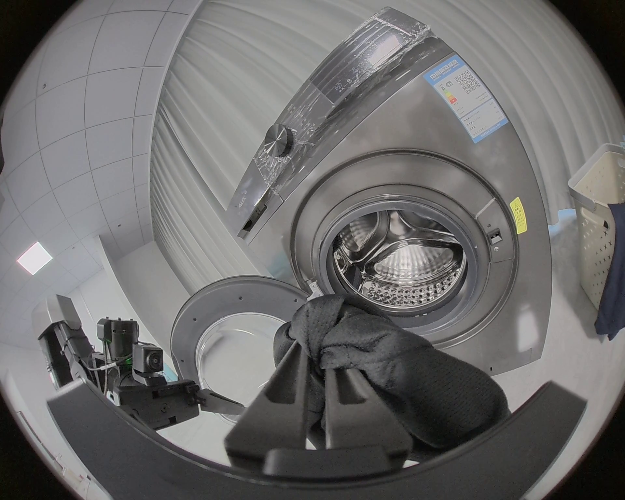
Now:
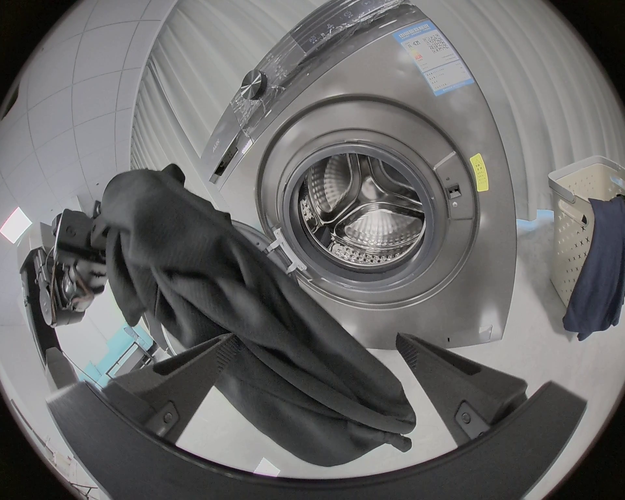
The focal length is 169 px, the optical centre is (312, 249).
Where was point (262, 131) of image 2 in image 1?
[292, 189]
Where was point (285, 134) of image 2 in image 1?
[317, 191]
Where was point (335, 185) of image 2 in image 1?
[361, 226]
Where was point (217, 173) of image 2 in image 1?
[245, 228]
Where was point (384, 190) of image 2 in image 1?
[412, 226]
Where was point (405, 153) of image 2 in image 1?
[445, 205]
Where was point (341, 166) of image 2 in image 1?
hidden
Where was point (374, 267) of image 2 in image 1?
[414, 309]
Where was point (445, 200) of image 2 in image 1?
[487, 245]
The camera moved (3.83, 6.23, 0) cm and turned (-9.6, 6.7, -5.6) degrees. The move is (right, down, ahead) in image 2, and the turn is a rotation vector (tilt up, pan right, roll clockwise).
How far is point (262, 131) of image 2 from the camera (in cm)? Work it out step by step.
Same point in image 1: (292, 189)
Lens distortion: too large to triangulate
Estimated depth ≈ 28.2 cm
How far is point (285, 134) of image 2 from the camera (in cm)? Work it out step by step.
Same point in image 1: (317, 191)
Lens distortion: too large to triangulate
Estimated depth ≈ 28.0 cm
